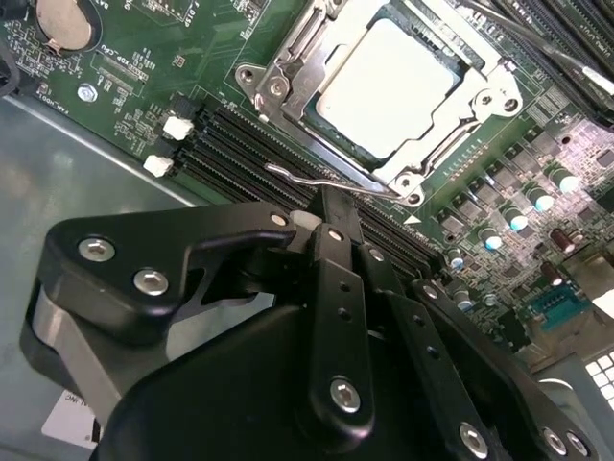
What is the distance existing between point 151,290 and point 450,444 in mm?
59

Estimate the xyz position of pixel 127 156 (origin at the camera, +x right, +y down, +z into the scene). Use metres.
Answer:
(-0.084, -0.034, 0.178)

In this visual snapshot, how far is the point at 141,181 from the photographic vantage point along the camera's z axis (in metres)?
0.176

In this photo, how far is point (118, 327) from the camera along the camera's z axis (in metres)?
0.069

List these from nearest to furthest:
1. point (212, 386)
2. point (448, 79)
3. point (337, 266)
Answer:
point (212, 386), point (337, 266), point (448, 79)

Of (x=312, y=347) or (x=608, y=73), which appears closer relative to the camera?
(x=312, y=347)

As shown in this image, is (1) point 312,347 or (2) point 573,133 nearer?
(1) point 312,347

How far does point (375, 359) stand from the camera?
0.283 ft

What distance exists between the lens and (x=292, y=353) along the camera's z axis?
7.7 cm

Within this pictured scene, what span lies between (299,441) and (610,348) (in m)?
0.198

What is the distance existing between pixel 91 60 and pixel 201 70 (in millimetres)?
46

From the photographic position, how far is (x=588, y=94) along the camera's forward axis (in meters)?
0.152

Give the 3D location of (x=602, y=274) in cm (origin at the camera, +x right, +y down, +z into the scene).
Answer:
(14.4, 2.3, 18.2)

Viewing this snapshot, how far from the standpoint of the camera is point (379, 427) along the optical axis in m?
0.068

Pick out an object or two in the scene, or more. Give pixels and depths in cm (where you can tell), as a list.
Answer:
- thin bent wire lever [318,181]
- cpu [404,82]: 14.8 cm
- green circuit board [145,85]: 16.1 cm

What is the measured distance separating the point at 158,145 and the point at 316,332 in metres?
0.116

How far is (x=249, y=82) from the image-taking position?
0.158 metres

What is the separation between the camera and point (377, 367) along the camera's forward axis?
0.084m
